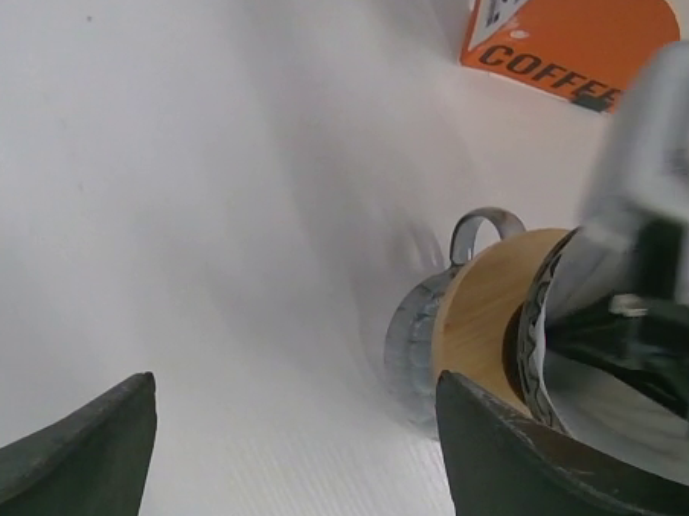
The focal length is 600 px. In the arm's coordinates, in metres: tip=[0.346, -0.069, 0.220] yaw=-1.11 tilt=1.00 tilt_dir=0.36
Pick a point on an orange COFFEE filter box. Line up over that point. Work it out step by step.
Orange COFFEE filter box: pixel (569, 19)
Where the gripper would land: (242, 382)
Offset right in the image: about 0.173 m
Offset up in the image: about 0.197 m
Image right, in the arm's axes = (cos(yaw), sin(yaw)) = (cos(-1.11), sin(-1.11)) = (0.445, -0.896)
Image up, in the arm's axes = (-sin(yaw), cos(yaw)) = (0.896, 0.445)
Move = offset right * image right + offset up * image up = 0.173 * (0.445, -0.896) + 0.197 * (0.896, 0.445) = (0.253, -0.067) m
New position = tip + move = (0.346, -0.069) + (0.253, -0.067) = (0.599, -0.136) m
Length of the move = sqrt(0.253^2 + (-0.067)^2) = 0.262 m
Lined up before the move (within 0.02 m)? 0.262 >= 0.02, so no
